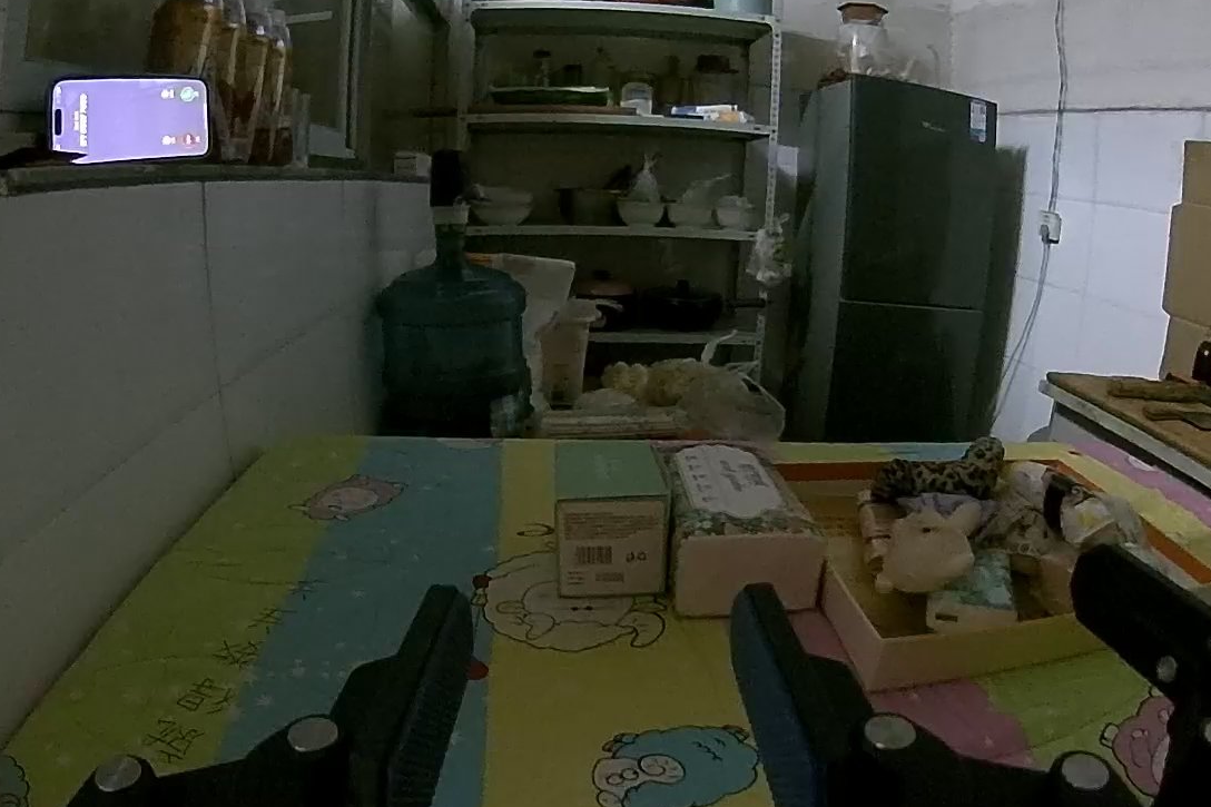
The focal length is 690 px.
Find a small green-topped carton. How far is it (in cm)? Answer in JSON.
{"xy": [610, 482], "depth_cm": 40.0}
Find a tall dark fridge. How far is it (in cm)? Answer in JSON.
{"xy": [894, 230], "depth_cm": 195.5}
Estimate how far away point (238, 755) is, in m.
0.254
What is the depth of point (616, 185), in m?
2.241
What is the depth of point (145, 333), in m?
0.417
